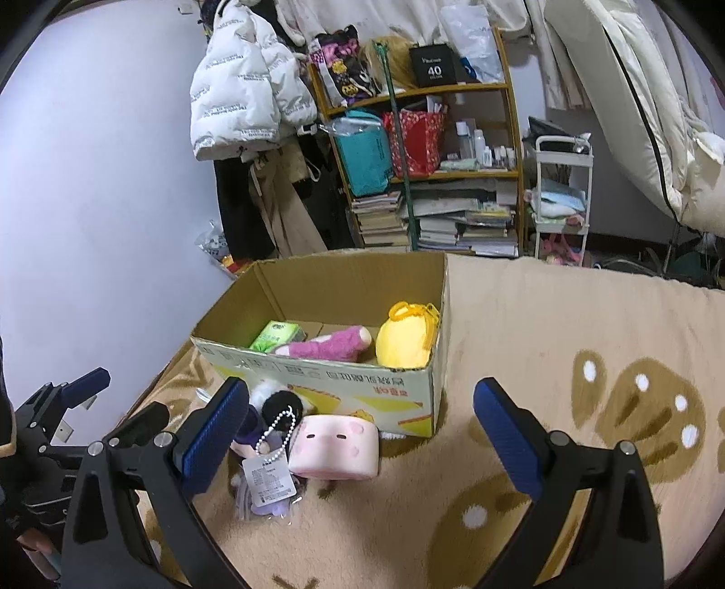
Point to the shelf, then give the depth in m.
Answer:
(422, 93), 0.739 m

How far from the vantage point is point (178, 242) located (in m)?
1.006

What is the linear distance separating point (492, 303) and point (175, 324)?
48.24 inches

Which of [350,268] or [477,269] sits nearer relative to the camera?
[350,268]

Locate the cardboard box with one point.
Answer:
(363, 390)

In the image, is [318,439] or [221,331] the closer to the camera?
[318,439]

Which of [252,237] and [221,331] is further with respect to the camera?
[252,237]

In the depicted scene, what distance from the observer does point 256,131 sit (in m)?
0.689

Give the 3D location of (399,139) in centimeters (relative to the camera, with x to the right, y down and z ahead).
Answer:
(13.2, -55.2, 84.0)

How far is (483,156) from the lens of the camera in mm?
864

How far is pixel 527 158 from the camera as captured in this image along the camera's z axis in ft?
2.444

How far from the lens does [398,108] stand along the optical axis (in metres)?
0.809

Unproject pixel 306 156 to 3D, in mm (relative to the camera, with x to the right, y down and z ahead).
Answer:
(-230, -611, 1058)

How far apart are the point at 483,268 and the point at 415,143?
658 millimetres

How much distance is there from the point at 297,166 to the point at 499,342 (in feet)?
3.355

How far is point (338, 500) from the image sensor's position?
0.670ft

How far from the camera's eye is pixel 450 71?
2.171 ft

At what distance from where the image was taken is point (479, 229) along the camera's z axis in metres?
1.008

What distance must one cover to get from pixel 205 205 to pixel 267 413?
119.5 centimetres
